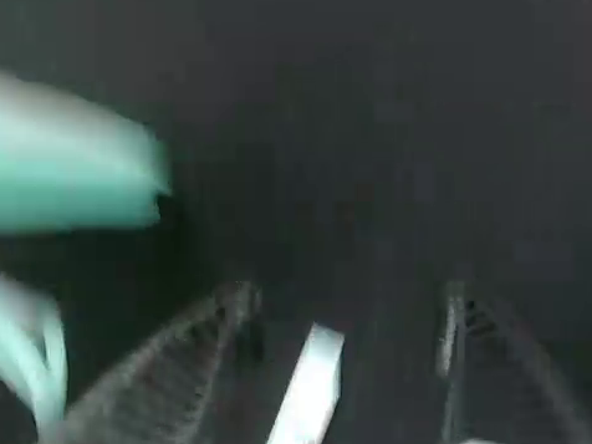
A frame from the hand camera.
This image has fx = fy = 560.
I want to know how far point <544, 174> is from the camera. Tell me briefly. That's 28.9 cm.
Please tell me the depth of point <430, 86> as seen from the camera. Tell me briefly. I'd say 30.2 cm.
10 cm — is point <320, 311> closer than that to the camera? Nope.
